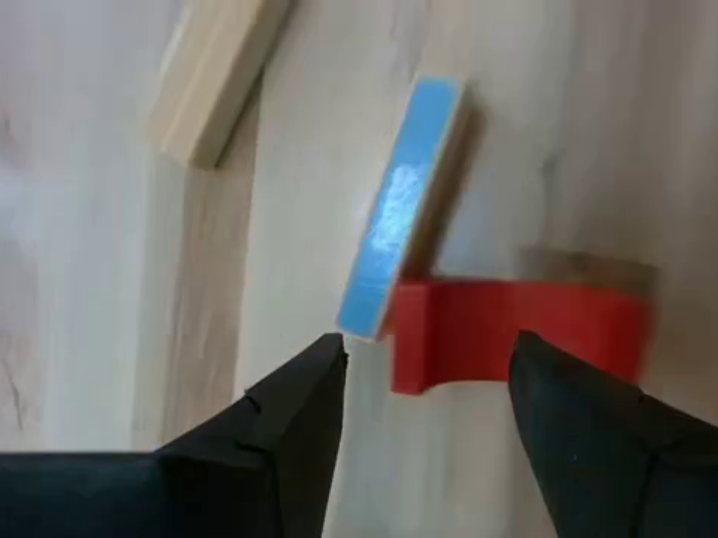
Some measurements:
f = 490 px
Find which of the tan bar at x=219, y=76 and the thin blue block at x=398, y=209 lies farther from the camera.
The tan bar.
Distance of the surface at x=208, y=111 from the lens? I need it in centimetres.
15.5 centimetres.
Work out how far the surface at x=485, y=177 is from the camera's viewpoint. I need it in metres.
0.145 metres.
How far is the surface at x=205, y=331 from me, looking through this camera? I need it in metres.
0.178 metres.
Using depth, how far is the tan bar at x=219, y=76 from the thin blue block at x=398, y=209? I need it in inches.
2.9 inches.
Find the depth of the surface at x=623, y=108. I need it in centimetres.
13.2 centimetres.
